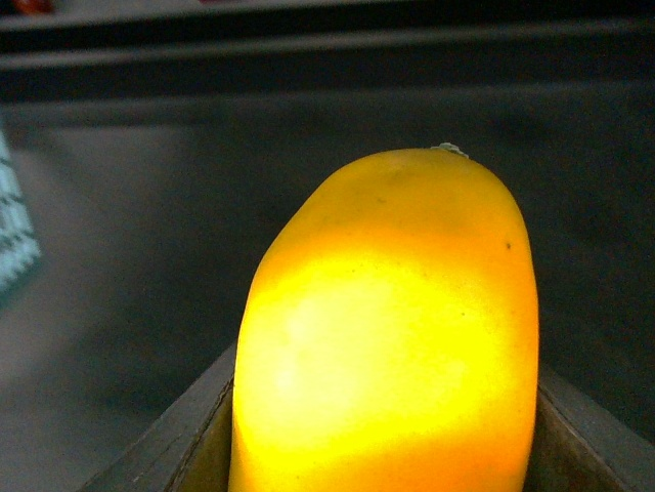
Find the distance between the mango @ (389, 329) and the camera.
Options: 2.5 inches | 4.4 inches
Answer: 2.5 inches
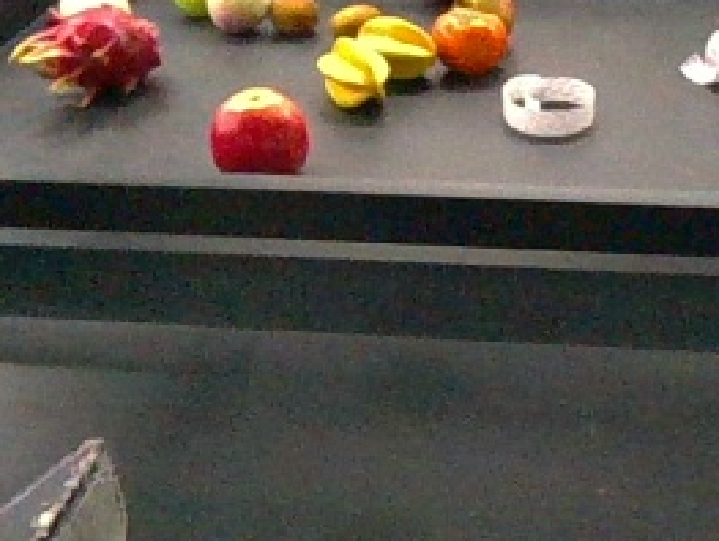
Find the distance between pixel (296, 132) and the camera.
Options: 27.9 inches | 41.5 inches
Answer: 41.5 inches
